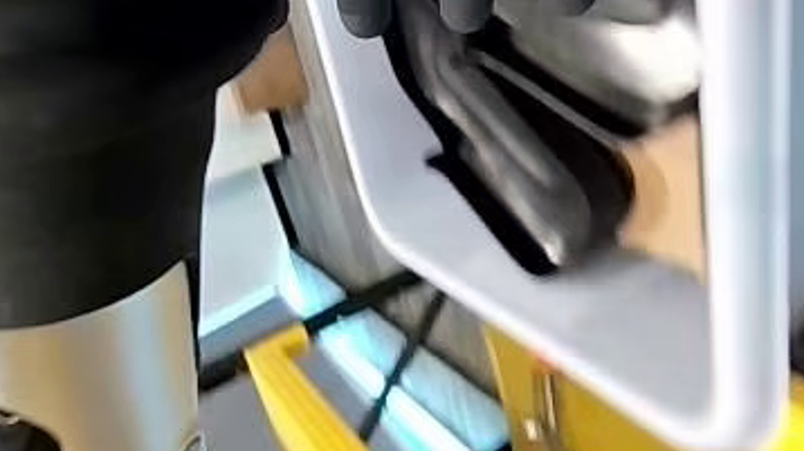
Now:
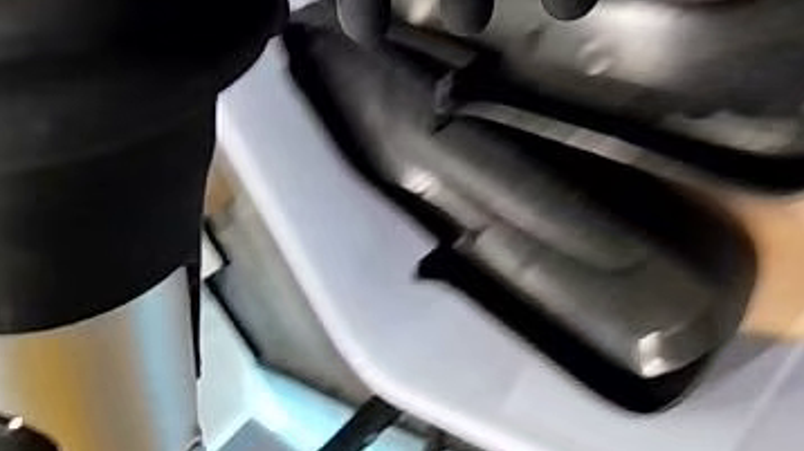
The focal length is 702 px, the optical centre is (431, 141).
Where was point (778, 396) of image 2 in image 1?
[635, 293]
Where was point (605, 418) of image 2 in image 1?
[524, 286]
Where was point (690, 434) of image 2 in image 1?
[572, 304]
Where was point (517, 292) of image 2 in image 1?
[492, 192]
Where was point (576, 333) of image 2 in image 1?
[520, 227]
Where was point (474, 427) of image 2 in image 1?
[439, 277]
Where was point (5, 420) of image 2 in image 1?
on the gripper
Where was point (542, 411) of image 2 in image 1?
[485, 275]
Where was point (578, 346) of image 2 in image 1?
[519, 236]
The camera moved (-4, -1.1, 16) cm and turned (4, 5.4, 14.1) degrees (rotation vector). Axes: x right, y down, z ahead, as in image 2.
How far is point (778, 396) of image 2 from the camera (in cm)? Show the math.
In image 1: (635, 293)
Lens distortion: small
Without the rotation = (635, 293) rotated by (-4, -5.4, -14.1) degrees = (604, 294)
Shift in x = 604 − 778 = -174 px
Pixels from centre = 604 − 431 = 173 px
Depth = (focal length × move right − pixels from centre × move ahead) / shift = (702 × (-4) − 173 × 16) / (-174) = (-2808 − 2768) / (-174) = -5576 / (-174) = 32.0 cm
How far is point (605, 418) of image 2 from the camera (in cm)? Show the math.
In image 1: (524, 286)
Lens distortion: small
Without the rotation = (524, 286) rotated by (-4, -5.4, -14.1) degrees = (498, 316)
Shift in x = 498 − 605 = -107 px
Pixels from centre = 498 − 431 = 67 px
Depth = (focal length × move right − pixels from centre × move ahead) / shift = (702 × (-4) − 67 × 16) / (-107) = (-2808 − 1072) / (-107) = -3880 / (-107) = 36.3 cm
